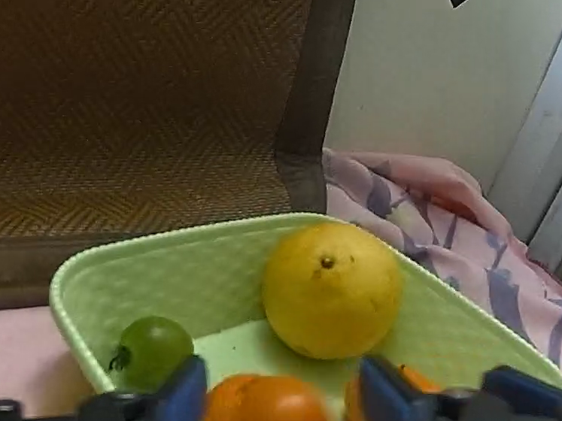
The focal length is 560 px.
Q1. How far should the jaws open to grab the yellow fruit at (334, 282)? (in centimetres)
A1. About 6.3 cm across.

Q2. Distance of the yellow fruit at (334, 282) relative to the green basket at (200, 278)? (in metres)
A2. It comes to 0.061 m.

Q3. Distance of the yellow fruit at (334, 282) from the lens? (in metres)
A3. About 0.234 m.

